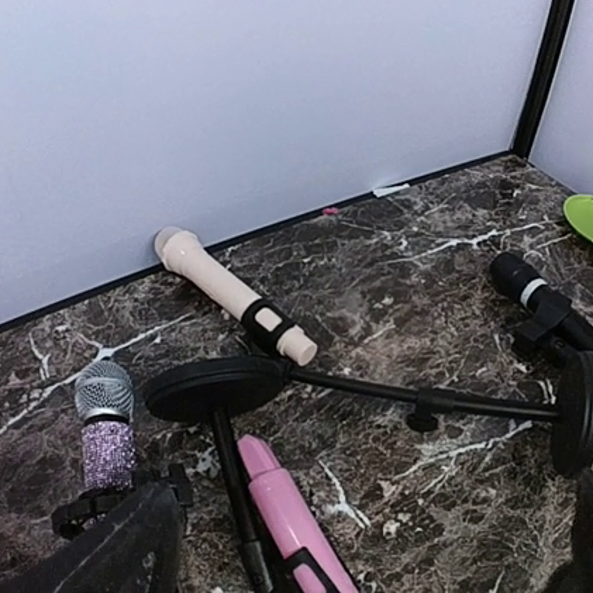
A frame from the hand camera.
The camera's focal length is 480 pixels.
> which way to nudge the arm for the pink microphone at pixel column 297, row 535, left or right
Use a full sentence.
The side of the gripper that the pink microphone at pixel column 297, row 535 is on is the left.
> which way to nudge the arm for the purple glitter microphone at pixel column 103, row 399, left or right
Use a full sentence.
The side of the gripper that the purple glitter microphone at pixel column 103, row 399 is on is the left.
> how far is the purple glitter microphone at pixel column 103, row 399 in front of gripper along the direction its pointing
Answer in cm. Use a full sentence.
Along the tool axis, the purple glitter microphone at pixel column 103, row 399 sits beyond the tool tip by 17.7 cm.
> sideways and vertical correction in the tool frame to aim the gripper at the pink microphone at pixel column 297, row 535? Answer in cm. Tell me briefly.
Shift 4.8 cm left and 19.5 cm down.
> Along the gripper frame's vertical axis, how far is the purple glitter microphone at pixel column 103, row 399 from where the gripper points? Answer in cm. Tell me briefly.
You'd move 13.4 cm down.
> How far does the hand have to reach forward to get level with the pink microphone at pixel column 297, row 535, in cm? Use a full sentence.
The fingertips would come level with the pink microphone at pixel column 297, row 535 after a forward move of 11.9 cm.
